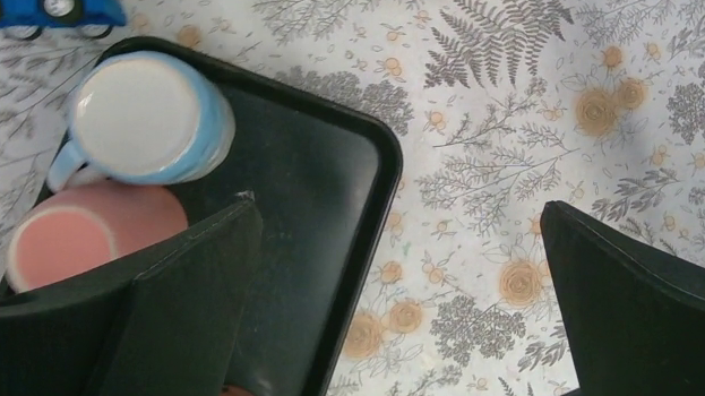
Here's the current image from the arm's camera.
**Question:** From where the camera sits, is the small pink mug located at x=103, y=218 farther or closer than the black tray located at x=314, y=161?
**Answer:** closer

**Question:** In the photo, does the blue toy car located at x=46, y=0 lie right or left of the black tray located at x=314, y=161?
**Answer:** left

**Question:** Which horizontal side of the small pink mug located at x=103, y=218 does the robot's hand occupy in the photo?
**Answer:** right

